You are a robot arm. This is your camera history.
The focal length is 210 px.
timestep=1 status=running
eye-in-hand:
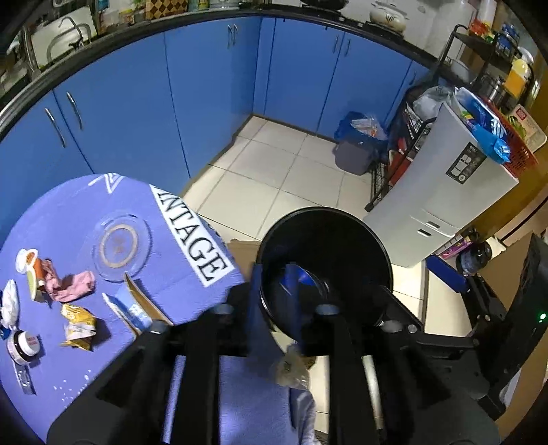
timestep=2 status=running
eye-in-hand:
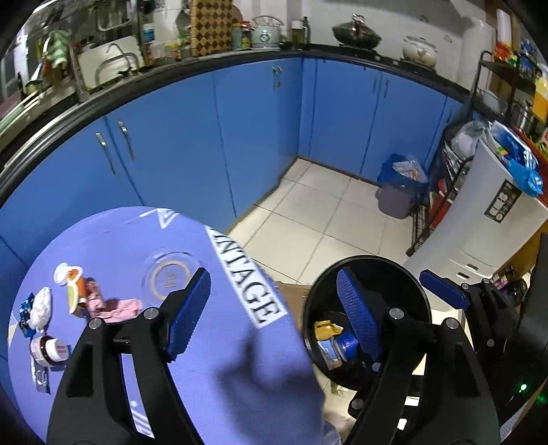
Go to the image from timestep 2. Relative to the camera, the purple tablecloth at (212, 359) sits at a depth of seven inches.
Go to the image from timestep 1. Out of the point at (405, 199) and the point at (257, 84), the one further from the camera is the point at (257, 84).
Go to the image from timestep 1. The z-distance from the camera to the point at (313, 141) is fifty-one inches.
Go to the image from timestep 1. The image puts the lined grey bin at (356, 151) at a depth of forty-one inches.
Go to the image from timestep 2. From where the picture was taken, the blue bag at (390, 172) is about thirty-nine inches away.
